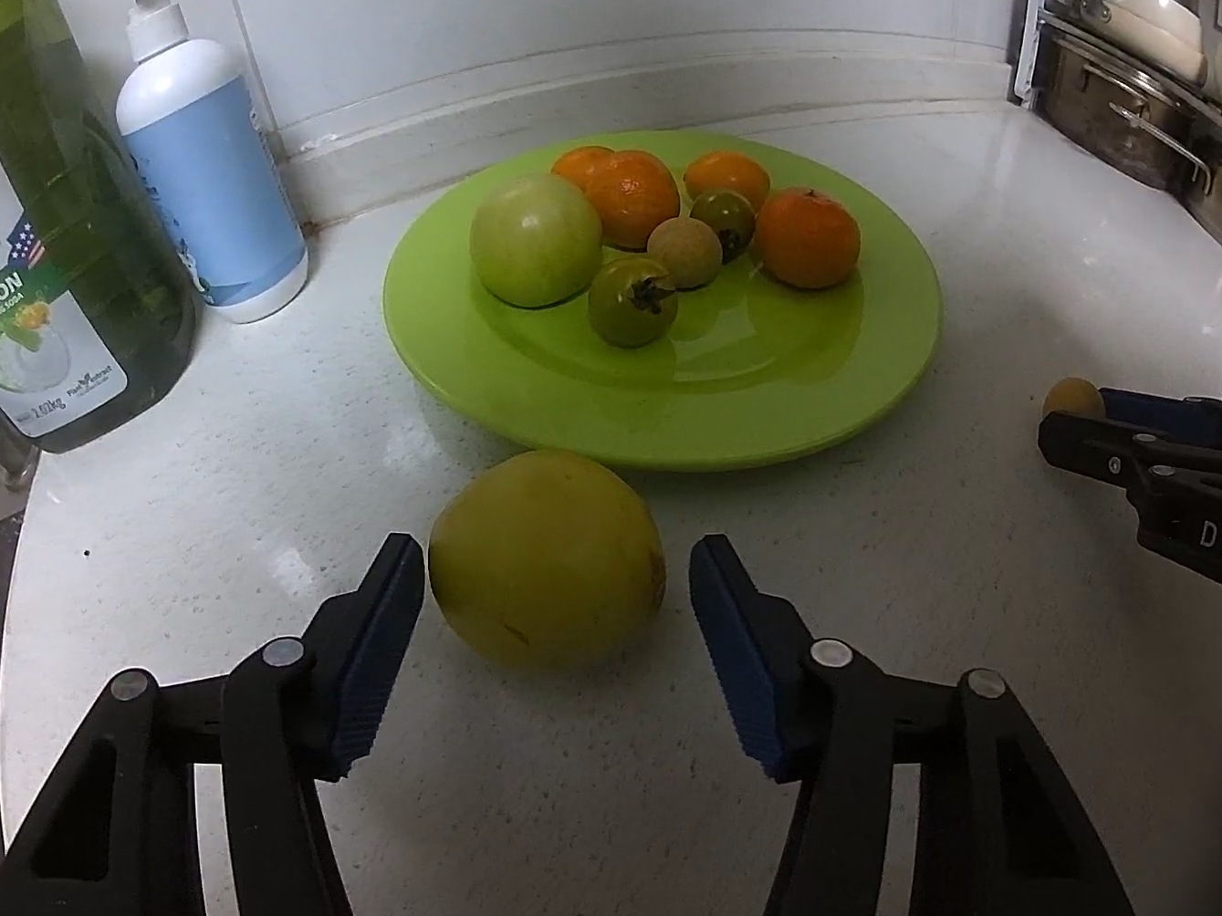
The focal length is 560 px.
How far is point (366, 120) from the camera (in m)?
0.278
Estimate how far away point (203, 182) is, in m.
0.183
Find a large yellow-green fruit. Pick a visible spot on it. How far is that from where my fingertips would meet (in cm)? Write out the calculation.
Where the fingertips would meet: at (555, 548), depth ≈ 13.1 cm
Large yellow-green fruit: at (544, 557), depth ≈ 9.9 cm
Ahead = object depth − fingertip depth = 9.9 − 13.1 = -3.2 cm
Right of the fingertips ≈ -0.2 cm
Down from the fingertips ≈ -0.7 cm
Distance = √(ahead² + right² + down²) = √((-3.2)² + (-0.2)² + (-0.7)²) = 3.3 cm
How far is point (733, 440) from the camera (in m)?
0.144
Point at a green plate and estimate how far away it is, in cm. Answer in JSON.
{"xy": [762, 372], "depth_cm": 17.3}
